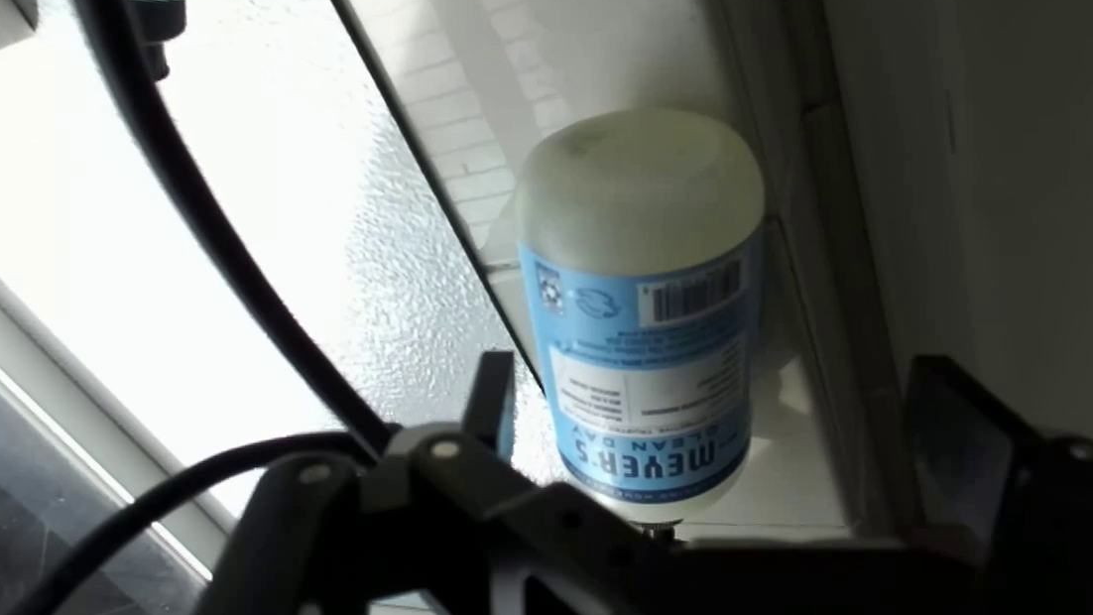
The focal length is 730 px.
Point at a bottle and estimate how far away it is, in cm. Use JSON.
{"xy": [639, 194], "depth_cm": 17.3}
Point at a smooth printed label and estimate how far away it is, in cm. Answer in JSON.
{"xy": [648, 336], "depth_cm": 18.1}
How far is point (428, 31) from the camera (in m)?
0.220
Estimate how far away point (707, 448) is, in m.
0.210
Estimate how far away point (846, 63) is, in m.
0.274
